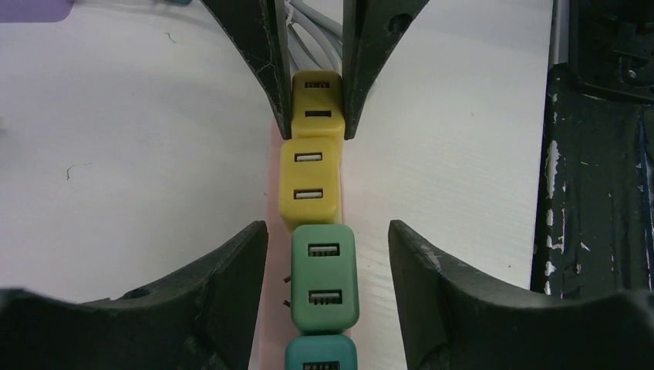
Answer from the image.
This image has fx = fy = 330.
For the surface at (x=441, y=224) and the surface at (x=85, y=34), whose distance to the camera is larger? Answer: the surface at (x=85, y=34)
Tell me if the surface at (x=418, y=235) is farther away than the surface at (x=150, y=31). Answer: no
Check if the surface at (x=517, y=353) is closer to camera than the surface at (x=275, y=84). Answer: yes
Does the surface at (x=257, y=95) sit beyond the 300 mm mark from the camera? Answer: no
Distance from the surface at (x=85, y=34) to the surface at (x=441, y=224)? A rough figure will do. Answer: 328 mm
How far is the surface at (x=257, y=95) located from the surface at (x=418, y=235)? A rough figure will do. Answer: 183 mm
